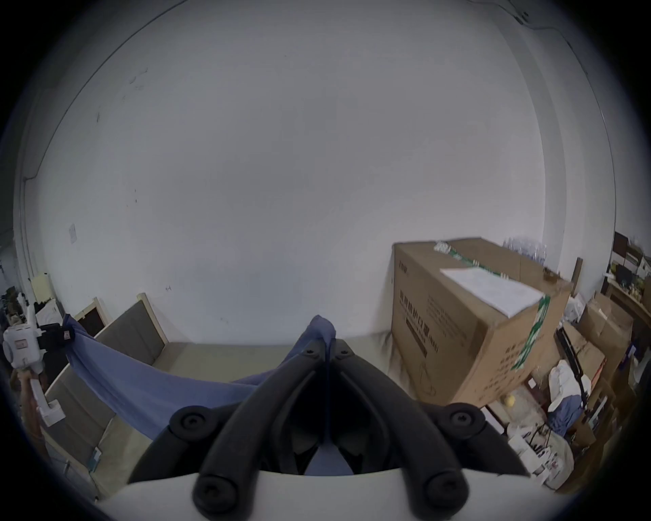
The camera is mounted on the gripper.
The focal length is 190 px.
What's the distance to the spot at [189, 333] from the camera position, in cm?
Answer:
102.1 cm
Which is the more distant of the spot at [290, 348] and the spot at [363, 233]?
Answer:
The spot at [290, 348]
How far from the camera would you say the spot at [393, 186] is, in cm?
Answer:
76.4 cm
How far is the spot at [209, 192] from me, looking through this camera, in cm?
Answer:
75.2 cm
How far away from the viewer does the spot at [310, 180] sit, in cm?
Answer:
75.5 cm
